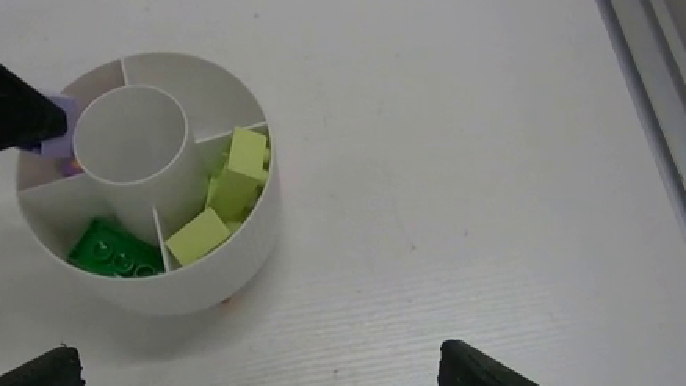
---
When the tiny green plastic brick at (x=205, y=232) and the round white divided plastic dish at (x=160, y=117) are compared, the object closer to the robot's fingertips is the tiny green plastic brick.
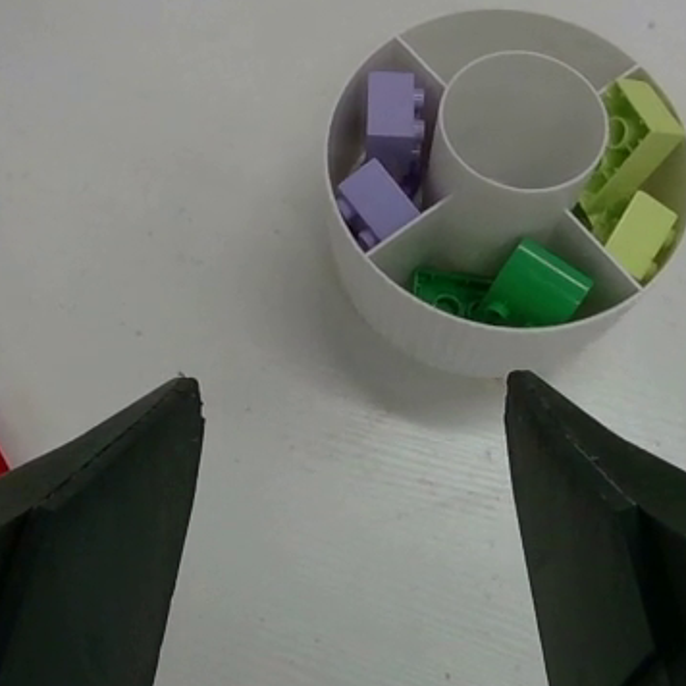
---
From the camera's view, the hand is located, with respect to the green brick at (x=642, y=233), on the left.
